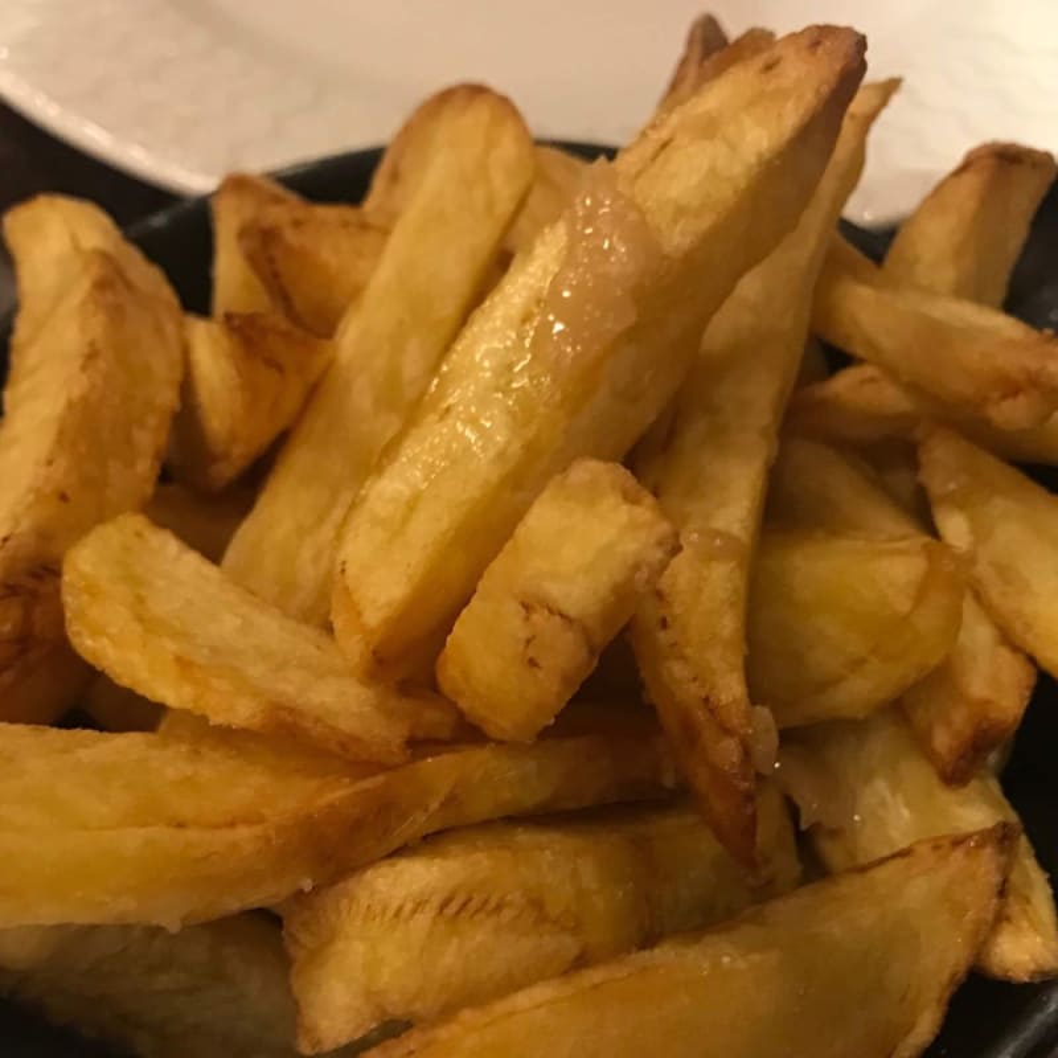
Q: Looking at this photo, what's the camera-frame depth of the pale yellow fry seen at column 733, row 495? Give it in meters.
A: 0.247 m.
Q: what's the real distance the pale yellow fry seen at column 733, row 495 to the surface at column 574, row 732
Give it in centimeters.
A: 3.2 cm.
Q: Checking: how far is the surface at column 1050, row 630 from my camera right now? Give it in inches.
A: 9.9 in.
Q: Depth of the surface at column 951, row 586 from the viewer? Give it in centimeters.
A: 24.1 cm.
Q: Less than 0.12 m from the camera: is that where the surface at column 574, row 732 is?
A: No.
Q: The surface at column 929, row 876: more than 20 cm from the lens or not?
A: Yes.
